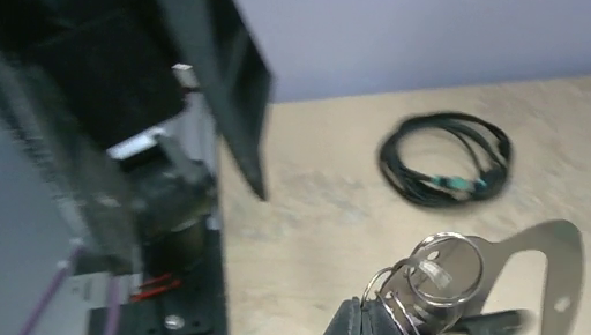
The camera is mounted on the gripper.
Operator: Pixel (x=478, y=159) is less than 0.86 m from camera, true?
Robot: yes
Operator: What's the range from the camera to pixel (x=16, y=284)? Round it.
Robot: 0.54 m
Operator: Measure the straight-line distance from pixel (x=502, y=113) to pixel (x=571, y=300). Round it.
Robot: 0.32 m
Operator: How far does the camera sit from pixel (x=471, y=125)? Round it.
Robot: 0.70 m
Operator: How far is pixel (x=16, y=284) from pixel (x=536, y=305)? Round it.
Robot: 0.53 m
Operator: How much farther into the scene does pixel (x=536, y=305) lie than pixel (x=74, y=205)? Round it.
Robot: 0.33 m
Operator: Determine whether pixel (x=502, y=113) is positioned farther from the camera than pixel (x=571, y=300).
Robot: yes
